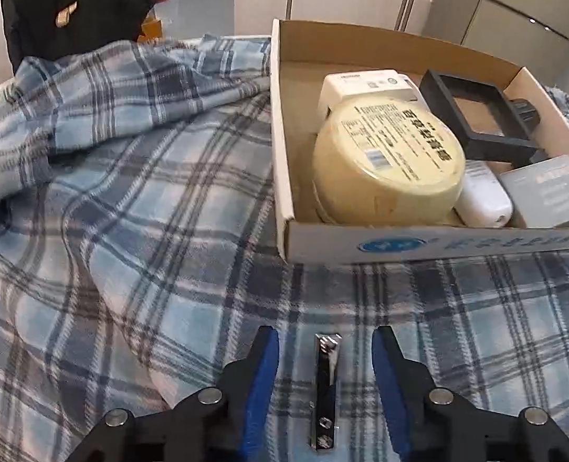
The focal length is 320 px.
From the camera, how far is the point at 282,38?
21.9cm

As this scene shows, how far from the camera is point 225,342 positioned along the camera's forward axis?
13.2 cm

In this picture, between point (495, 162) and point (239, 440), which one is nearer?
point (239, 440)

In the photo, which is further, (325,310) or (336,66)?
(336,66)

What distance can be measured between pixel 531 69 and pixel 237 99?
140.0cm

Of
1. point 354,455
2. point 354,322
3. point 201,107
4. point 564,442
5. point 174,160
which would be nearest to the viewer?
point 564,442

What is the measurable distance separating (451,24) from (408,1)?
20.5 centimetres

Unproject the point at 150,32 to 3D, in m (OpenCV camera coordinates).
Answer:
(-0.892, -1.267, 1.648)

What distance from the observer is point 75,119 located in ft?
0.58

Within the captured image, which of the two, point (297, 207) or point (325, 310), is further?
point (297, 207)

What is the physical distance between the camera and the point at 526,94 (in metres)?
0.22

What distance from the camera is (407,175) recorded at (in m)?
0.12

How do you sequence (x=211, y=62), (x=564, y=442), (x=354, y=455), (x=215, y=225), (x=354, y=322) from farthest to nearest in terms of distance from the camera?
1. (x=211, y=62)
2. (x=215, y=225)
3. (x=354, y=322)
4. (x=354, y=455)
5. (x=564, y=442)

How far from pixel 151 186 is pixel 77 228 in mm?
52

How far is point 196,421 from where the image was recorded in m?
0.07

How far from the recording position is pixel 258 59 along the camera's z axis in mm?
242

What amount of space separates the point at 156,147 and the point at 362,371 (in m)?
0.18

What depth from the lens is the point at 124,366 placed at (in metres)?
0.12

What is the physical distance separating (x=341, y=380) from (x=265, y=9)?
164.2cm

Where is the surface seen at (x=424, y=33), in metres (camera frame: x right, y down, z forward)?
(0.652, -0.999, 1.272)

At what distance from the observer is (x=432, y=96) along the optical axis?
0.610 ft

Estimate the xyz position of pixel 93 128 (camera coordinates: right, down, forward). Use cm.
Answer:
(-12.8, -6.9, 18.0)

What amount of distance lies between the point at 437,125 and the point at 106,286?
170 millimetres
